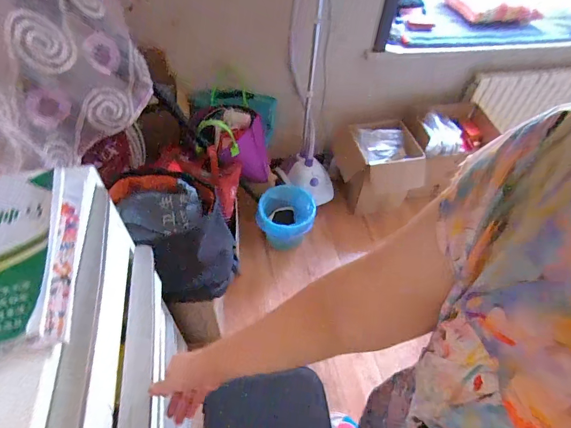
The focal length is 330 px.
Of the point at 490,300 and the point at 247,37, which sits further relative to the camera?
the point at 247,37

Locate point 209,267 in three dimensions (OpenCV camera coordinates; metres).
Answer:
(-0.232, 0.163, 1.024)

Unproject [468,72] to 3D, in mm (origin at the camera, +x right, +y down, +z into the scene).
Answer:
(896, -694, 1638)

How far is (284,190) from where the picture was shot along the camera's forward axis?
1594 mm

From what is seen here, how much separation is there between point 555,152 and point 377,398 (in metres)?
0.80

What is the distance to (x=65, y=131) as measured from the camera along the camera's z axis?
664mm

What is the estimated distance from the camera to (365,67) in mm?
1554

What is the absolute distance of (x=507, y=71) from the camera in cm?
164.6

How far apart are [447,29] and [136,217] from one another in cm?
160.6

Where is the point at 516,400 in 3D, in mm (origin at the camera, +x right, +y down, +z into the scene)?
(152, 123, 220)

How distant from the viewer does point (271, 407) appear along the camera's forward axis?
3.729 ft

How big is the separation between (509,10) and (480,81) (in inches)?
12.07

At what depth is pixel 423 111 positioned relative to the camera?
1.77m

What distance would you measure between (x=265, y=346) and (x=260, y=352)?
0.038 ft

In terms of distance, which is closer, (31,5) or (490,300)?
(490,300)

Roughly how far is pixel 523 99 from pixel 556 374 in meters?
2.00

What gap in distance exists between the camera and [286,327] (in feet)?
1.42

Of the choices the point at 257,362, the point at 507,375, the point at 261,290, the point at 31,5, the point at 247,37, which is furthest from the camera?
the point at 261,290

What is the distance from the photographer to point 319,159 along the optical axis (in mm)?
1716

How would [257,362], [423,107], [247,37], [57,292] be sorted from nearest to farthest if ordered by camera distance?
[57,292] < [257,362] < [247,37] < [423,107]

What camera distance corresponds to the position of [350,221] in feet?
6.18

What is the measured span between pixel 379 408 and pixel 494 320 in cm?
68.0

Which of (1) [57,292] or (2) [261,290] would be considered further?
(2) [261,290]
